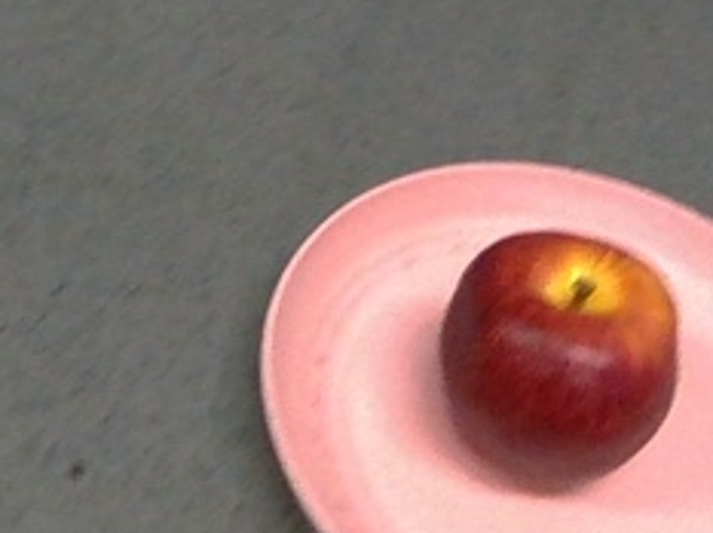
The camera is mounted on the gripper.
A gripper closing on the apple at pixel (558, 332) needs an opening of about 0.072m.
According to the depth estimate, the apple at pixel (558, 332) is 0.373m from the camera.
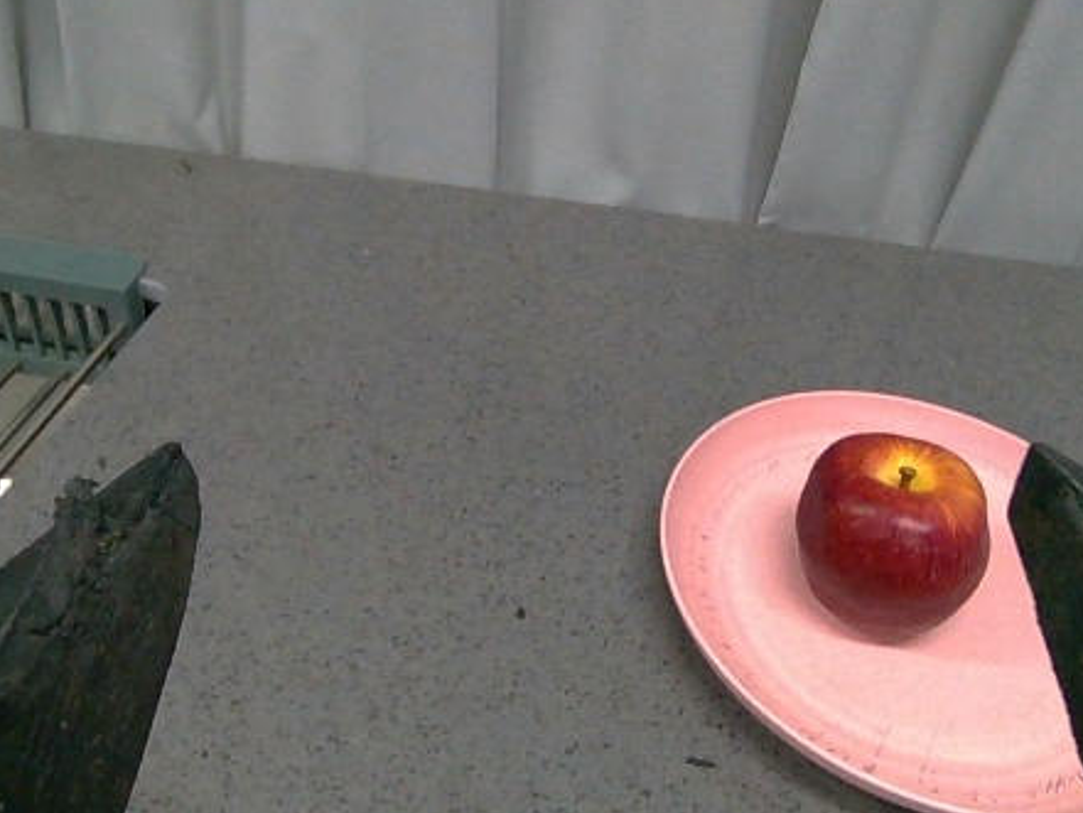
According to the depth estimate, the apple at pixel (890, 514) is 0.388m from the camera.
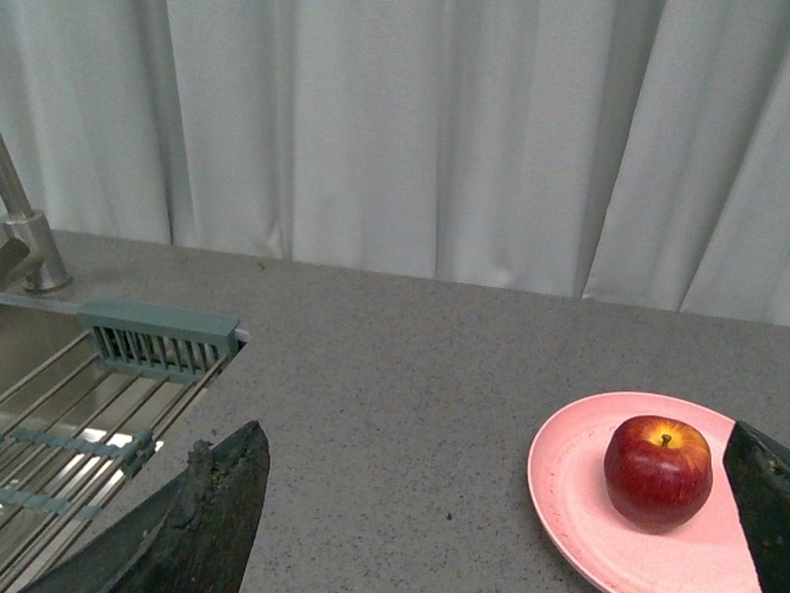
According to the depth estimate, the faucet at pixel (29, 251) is 0.666m from the camera.
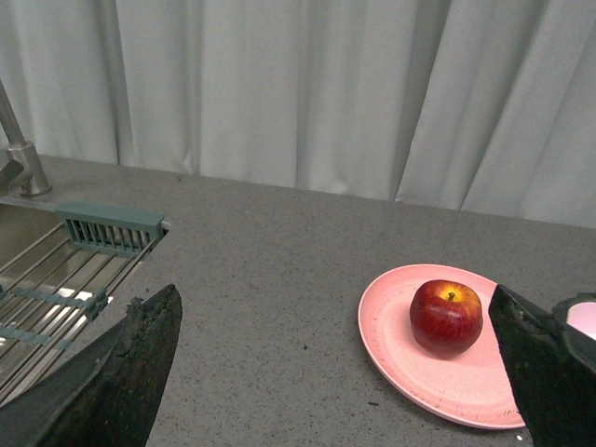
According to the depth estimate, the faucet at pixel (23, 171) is 0.671m from the camera.
